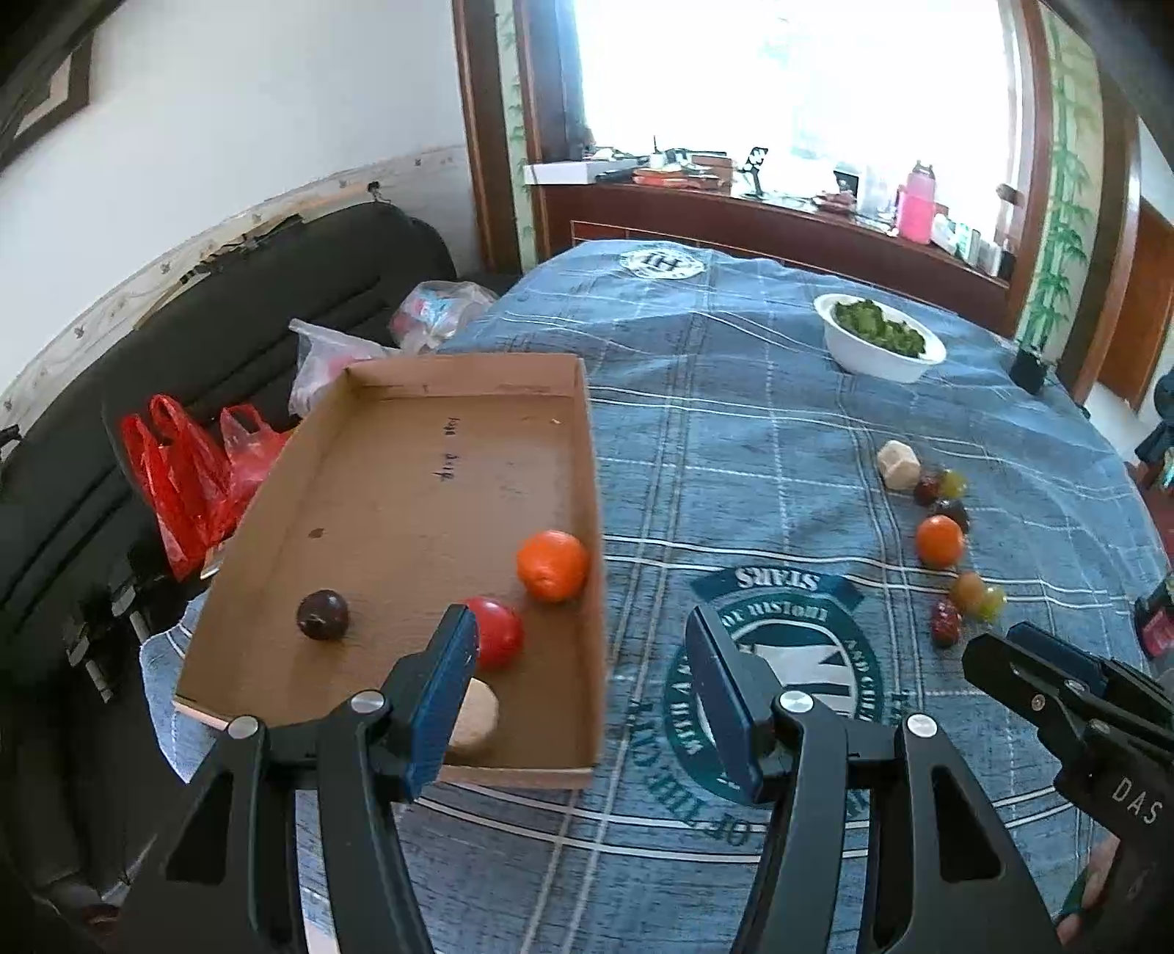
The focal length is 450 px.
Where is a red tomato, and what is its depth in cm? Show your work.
Location: (499, 627)
Endpoints: (489, 598), (504, 665)
Apparent span = √((504 - 489)² + (665 - 598)²) = 69 px
Real span ≈ 3.1 cm
Depth = focal length · real span / apparent span = 450 · 3.1 / 69 = 20.2 cm
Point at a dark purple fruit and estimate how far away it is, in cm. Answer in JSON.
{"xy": [323, 617], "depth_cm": 19.1}
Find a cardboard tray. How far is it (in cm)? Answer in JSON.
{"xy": [405, 494], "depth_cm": 27.7}
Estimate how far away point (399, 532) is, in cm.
25.6
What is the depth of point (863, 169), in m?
0.591
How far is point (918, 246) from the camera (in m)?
0.581
